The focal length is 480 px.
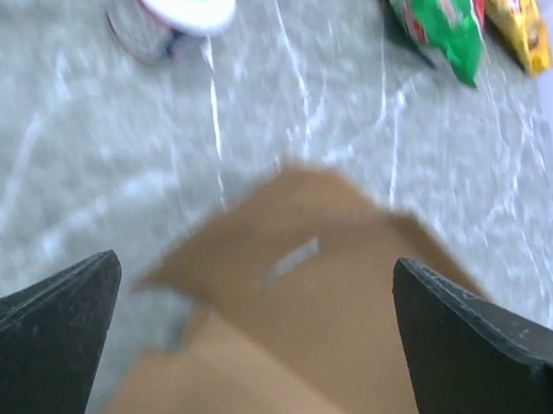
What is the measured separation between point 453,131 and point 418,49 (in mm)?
104

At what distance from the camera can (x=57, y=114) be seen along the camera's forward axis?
0.285 m

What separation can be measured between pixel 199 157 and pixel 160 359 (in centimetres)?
13.8

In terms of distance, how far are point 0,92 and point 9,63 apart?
0.80 inches

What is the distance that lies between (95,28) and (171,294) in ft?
0.598

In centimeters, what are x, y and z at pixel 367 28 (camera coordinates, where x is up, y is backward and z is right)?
(18.9, -50.9, 9.6)

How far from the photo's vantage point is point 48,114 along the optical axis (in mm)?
282

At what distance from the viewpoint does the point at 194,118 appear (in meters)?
0.344

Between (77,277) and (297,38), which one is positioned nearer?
(77,277)

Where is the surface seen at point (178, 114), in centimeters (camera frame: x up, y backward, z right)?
(6.5, -33.7, -6.9)

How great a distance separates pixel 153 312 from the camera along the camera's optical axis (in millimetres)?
287

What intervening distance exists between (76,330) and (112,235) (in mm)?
173

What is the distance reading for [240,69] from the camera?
38.4 centimetres

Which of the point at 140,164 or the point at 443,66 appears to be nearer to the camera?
the point at 140,164

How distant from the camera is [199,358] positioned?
297 millimetres

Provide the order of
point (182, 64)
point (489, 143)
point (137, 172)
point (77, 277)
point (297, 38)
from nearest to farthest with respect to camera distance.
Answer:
point (77, 277) → point (137, 172) → point (182, 64) → point (297, 38) → point (489, 143)

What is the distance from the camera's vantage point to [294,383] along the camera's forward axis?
1.063 feet

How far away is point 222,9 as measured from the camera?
29.9cm

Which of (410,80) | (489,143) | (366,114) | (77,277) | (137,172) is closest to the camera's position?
(77,277)

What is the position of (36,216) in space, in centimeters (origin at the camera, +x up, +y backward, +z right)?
(-0.5, -26.2, -13.3)

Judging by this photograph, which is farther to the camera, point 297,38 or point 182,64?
point 297,38

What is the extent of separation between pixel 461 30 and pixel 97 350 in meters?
0.491

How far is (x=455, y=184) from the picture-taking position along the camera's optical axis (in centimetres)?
52.9
